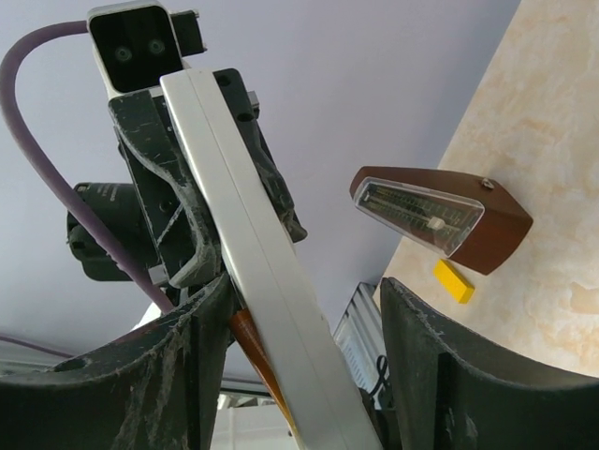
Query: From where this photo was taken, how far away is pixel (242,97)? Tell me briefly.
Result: Around 0.207 metres.
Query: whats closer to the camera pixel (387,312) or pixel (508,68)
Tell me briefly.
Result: Pixel (387,312), I think.
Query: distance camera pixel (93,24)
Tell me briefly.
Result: Looks like 0.211 metres.
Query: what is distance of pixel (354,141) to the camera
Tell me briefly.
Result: Pixel (354,141) sits about 0.665 metres away.
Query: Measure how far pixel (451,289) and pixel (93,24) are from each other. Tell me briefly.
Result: About 0.492 metres.
